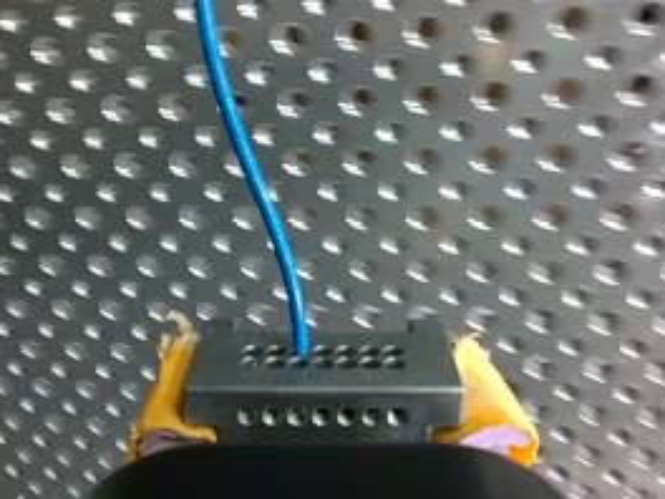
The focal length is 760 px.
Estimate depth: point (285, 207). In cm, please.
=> Roughly 25.8 centimetres.
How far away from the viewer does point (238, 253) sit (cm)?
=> Roughly 27.1 centimetres from the viewpoint.
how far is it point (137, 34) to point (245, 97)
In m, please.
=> The distance is about 0.038 metres.
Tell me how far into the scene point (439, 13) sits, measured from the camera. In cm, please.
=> Approximately 22.0 centimetres.
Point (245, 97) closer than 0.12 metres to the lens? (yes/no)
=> no
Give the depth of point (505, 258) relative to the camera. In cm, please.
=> Around 25.4 centimetres.
